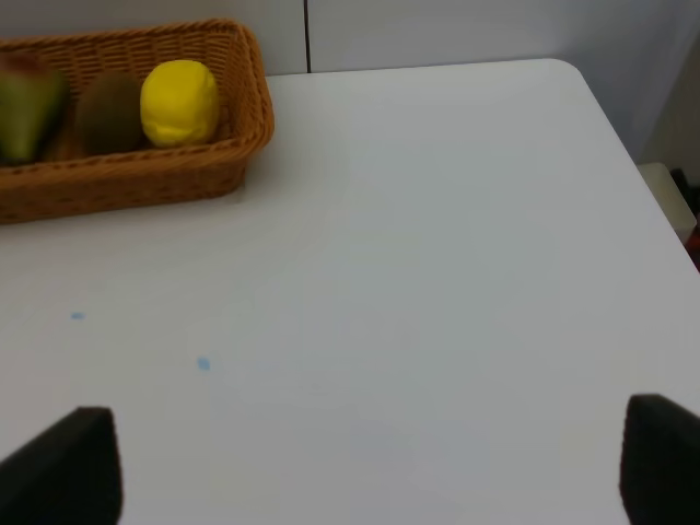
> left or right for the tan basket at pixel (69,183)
left
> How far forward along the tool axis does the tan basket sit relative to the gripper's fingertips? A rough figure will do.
36 centimeters
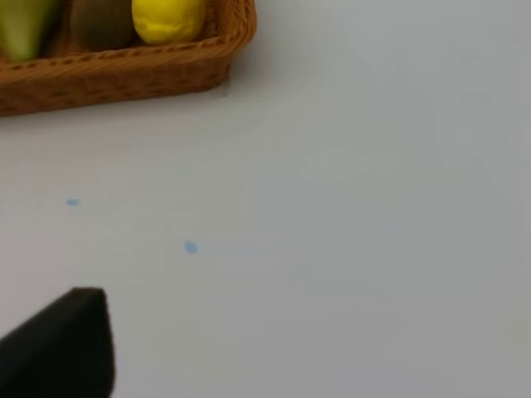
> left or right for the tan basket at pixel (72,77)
left
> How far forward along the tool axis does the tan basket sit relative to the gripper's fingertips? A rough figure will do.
36 centimeters
